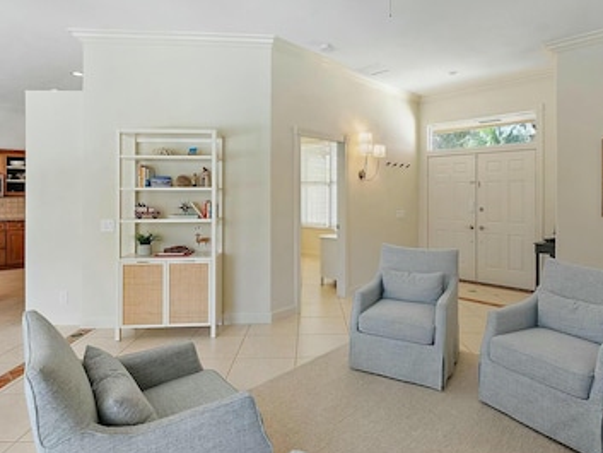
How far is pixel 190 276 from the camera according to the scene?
13.2ft

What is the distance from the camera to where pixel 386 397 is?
2826 millimetres

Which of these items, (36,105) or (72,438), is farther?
(36,105)

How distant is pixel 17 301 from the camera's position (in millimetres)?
5478

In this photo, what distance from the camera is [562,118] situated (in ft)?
13.8

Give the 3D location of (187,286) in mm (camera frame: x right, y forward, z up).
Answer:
(-1080, 4010, -549)

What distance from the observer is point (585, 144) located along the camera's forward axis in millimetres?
4100

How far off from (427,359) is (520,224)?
146 inches

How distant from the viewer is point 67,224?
446 centimetres

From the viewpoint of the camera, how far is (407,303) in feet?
10.7

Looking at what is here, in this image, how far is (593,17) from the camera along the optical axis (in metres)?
3.57

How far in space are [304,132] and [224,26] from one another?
1.42 m

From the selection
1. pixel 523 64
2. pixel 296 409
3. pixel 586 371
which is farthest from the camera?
pixel 523 64

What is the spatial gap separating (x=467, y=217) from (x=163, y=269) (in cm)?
453

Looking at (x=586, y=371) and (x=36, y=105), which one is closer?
(x=586, y=371)

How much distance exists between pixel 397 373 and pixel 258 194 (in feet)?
7.34

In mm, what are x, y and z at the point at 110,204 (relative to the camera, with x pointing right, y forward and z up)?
(-1933, 4243, 246)

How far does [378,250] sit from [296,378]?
3.13 metres

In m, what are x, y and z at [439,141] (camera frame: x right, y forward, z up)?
(2.28, 6.61, 1.43)

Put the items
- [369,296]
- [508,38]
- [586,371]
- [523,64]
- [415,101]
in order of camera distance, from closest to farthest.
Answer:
1. [586,371]
2. [369,296]
3. [508,38]
4. [523,64]
5. [415,101]

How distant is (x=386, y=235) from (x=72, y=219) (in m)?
4.08

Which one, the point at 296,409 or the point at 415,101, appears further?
the point at 415,101

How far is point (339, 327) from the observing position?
432 centimetres
